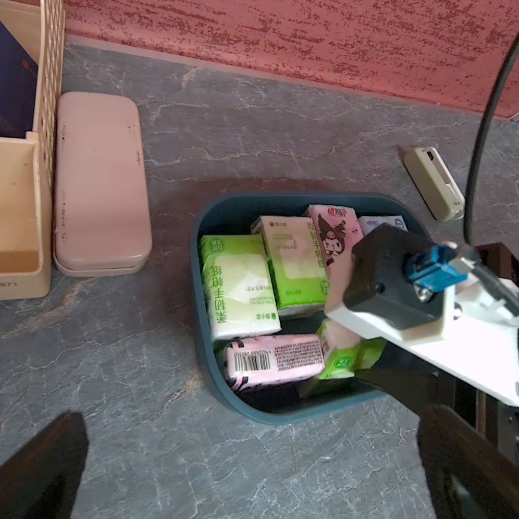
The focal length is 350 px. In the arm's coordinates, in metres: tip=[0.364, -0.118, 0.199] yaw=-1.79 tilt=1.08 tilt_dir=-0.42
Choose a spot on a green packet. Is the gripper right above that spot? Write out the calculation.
Green packet: pixel (297, 268)
Where the gripper would land: (157, 452)
Gap right in the picture ≈ 0.083 m
Gap up in the picture ≈ 0.118 m
Picture right, in the arm's axes = (cos(yaw), sin(yaw)) = (cos(-1.79), sin(-1.79)) = (-0.217, -0.976)
Picture up, in the arm's axes = (-sin(yaw), cos(yaw)) = (0.976, -0.217)
Move = gap right × picture right + gap up × picture up = 0.083 × (-0.217, -0.976) + 0.118 × (0.976, -0.217) = (0.097, -0.107) m
New position = tip + move = (0.364, -0.118) + (0.097, -0.107) = (0.461, -0.225) m
Distance to move = √(0.097² + (-0.107)²) = 0.144 m
Lined up (within 0.02 m)? 0.144 ≥ 0.02, so no
